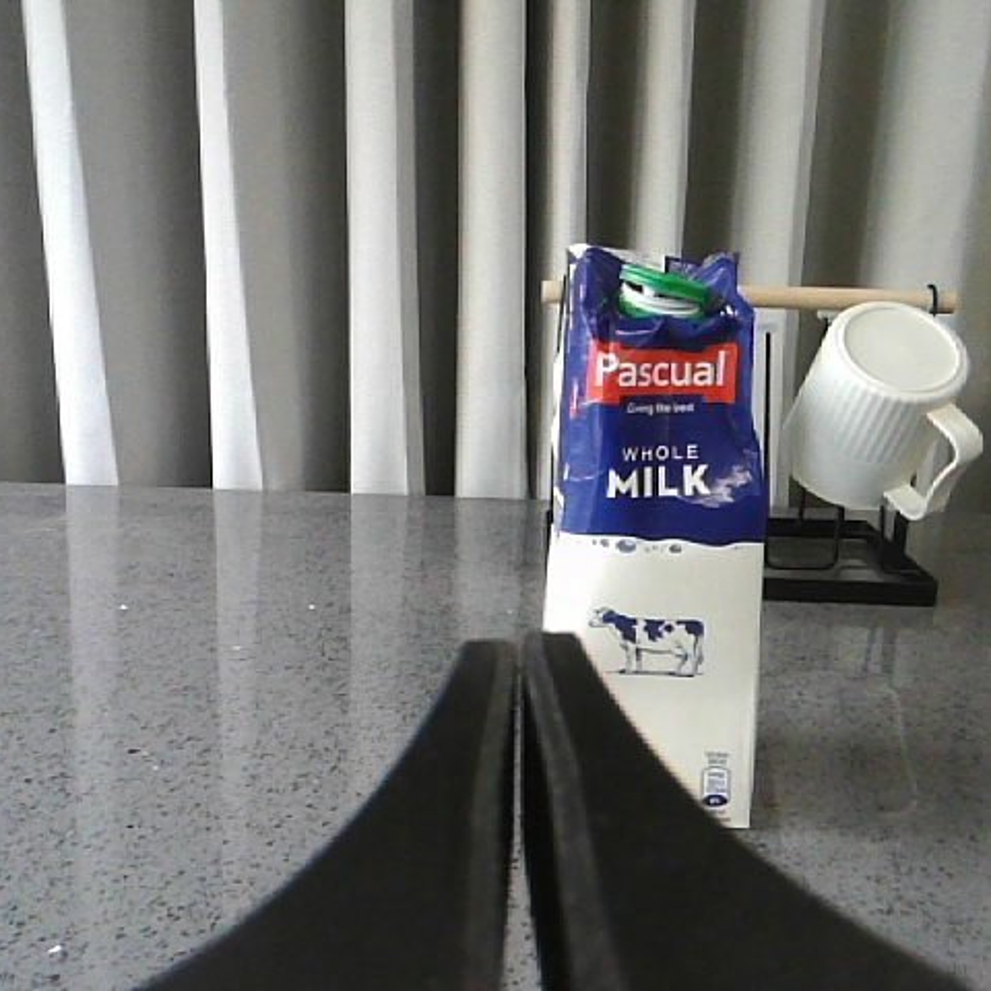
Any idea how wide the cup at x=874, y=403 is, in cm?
Probably around 9.6 centimetres.
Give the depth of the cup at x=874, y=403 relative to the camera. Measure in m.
It's roughly 0.534 metres from the lens.
